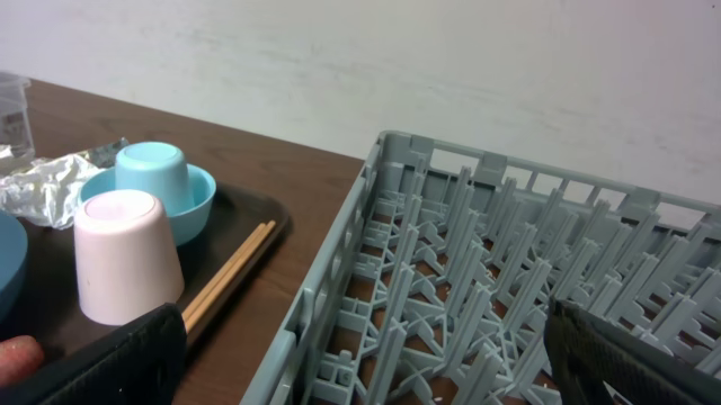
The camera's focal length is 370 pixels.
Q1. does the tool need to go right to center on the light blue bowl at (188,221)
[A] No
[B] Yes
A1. A

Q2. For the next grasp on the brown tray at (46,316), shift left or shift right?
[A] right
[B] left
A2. B

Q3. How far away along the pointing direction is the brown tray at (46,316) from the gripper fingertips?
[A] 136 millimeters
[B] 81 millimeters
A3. A

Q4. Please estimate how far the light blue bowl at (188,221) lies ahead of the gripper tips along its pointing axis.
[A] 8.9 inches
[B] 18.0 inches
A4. A

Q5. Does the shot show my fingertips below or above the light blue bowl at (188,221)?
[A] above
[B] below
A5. B

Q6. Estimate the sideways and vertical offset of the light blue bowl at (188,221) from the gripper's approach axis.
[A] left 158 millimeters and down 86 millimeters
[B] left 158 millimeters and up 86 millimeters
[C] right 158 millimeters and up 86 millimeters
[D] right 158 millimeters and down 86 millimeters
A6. A

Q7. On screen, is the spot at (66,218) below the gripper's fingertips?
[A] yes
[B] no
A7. B

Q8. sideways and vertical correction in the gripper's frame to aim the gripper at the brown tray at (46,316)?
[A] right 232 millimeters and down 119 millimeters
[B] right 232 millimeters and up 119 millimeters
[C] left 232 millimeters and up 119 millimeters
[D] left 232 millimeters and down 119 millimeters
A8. D

